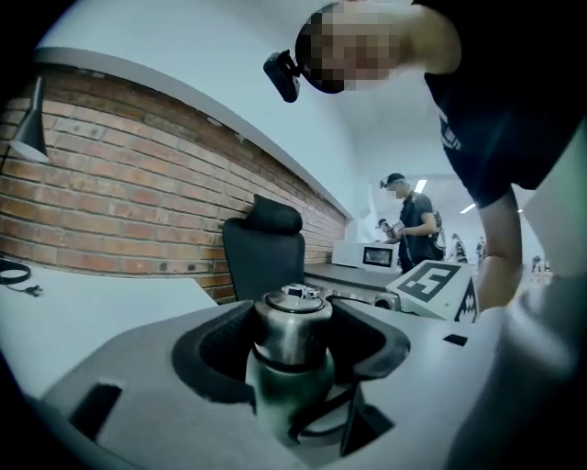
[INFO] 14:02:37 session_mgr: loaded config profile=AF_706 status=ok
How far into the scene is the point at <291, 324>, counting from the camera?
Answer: It's 6.9 cm away.
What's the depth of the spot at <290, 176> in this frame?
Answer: Roughly 98.0 cm.
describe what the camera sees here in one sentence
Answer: A wide-angle view of an office-like room with a metallic and green container near the gripper, a black office chair, and people wearing head-mounted gear.
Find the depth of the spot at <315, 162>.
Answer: It's about 100.0 cm away.
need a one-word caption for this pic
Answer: Workspace
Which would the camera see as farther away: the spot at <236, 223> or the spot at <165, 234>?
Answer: The spot at <236, 223> is the more distant one.
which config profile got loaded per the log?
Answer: The log shows profile AF_706 was loaded.
